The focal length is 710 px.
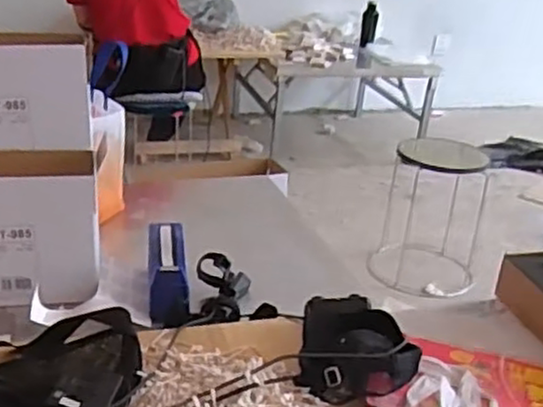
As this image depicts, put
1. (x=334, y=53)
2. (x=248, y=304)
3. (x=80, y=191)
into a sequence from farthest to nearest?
(x=334, y=53) → (x=248, y=304) → (x=80, y=191)

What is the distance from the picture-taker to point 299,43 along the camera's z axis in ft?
9.434

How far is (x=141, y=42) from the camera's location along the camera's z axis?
2.267 m

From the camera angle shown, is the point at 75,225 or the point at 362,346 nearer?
the point at 362,346

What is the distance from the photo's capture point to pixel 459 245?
2.357 meters

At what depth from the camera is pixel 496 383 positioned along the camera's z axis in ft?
3.370

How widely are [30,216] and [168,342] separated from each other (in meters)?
0.329

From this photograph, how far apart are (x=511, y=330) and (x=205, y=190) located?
0.800 metres

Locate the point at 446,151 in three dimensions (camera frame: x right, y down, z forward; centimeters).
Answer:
(51.1, -14.9, 214.4)

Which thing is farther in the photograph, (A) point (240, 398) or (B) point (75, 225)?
(B) point (75, 225)

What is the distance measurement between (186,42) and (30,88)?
1169 millimetres

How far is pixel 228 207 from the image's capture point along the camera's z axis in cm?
162.1

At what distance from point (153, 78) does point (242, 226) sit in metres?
0.894

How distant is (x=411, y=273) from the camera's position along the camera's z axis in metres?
2.201

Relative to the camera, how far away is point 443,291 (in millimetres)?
2198

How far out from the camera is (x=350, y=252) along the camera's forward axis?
2.390 metres

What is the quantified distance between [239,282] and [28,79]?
0.505 m

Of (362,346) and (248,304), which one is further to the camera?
(248,304)

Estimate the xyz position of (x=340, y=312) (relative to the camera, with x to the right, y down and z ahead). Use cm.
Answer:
(10.3, 16.3, 105.8)

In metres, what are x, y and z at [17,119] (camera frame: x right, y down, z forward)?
(-0.435, -0.143, 1.196)

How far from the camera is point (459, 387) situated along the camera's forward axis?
99.5 centimetres

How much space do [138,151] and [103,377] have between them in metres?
2.097

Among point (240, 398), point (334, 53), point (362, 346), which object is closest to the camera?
point (240, 398)
